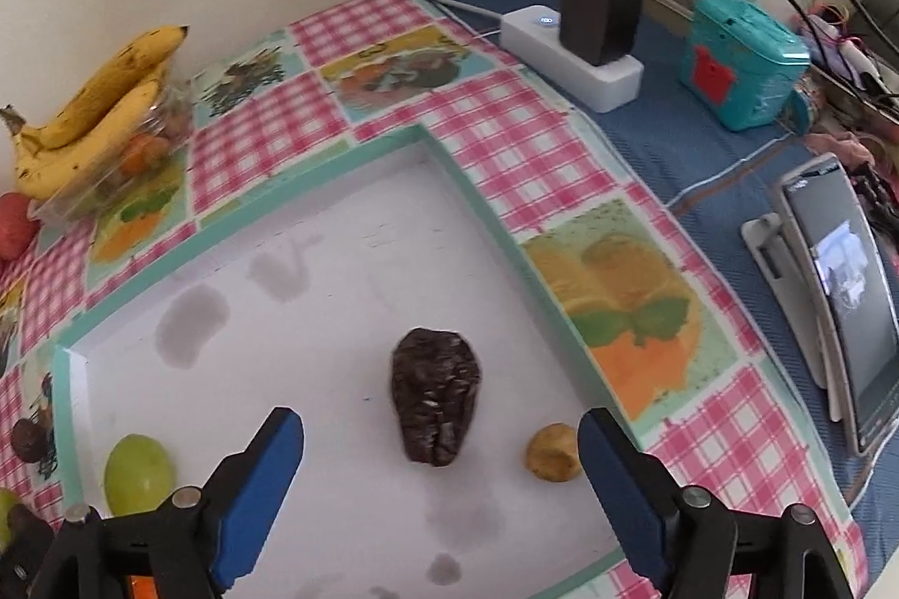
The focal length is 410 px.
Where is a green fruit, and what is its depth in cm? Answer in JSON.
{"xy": [138, 473], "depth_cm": 14.7}
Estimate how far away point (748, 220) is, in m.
0.196
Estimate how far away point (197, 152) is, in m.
0.278
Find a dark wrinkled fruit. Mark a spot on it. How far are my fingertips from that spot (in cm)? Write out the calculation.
Where the fingertips would meet: at (441, 417), depth ≈ 12.9 cm
Dark wrinkled fruit: at (435, 403), depth ≈ 15.2 cm
Ahead = object depth - fingertip depth = 15.2 - 12.9 = 2.3 cm
Right of the fingertips ≈ -0.2 cm
Down from the fingertips ≈ 0.1 cm
Total distance = √(ahead² + right² + down²) = √(2.3² + (-0.2)² + 0.1²) = 2.3 cm
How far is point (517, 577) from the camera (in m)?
0.143
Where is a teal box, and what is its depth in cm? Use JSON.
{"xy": [742, 62], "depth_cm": 17.9}
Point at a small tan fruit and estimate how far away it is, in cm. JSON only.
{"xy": [552, 452], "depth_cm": 14.4}
